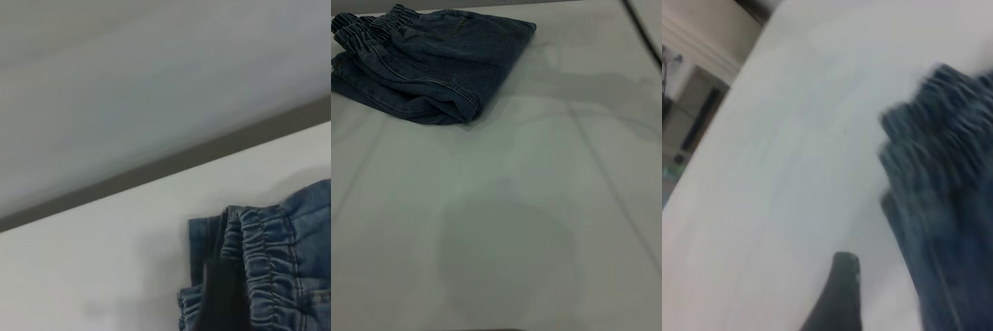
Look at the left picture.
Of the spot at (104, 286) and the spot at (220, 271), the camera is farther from the spot at (104, 286).
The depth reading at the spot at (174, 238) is forty-two centimetres.
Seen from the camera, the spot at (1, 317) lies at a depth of forty-one centimetres.
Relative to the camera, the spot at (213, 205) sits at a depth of forty-three centimetres.
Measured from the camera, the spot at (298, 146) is forty-four centimetres away.
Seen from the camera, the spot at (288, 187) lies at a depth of forty-two centimetres.
